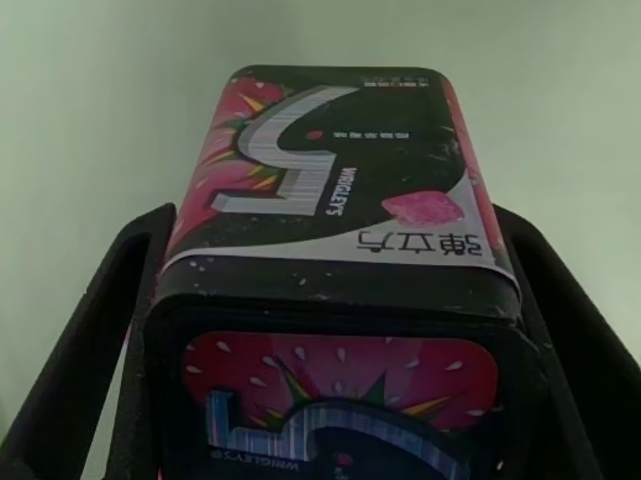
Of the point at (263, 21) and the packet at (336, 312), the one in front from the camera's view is the packet at (336, 312).
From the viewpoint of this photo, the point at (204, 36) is 21.2 cm away.
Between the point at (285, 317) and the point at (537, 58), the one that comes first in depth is the point at (285, 317).
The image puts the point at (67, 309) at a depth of 22.2 cm.
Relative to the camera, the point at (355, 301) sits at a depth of 9.4 cm.
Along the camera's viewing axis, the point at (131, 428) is 9.2 cm out.
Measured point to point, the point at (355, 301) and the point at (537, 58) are 15.9 cm apart.
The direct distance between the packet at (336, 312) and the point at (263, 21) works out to 13.9 cm.
